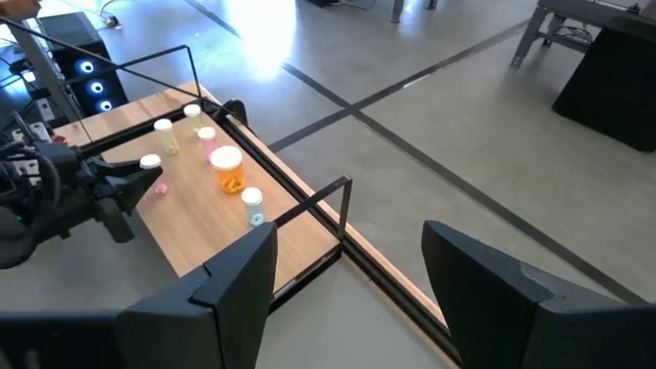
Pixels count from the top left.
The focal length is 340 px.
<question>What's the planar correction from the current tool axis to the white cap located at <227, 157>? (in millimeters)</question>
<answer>left by 157, down by 77</answer>
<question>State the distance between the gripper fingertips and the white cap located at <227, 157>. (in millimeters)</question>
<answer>414</answer>
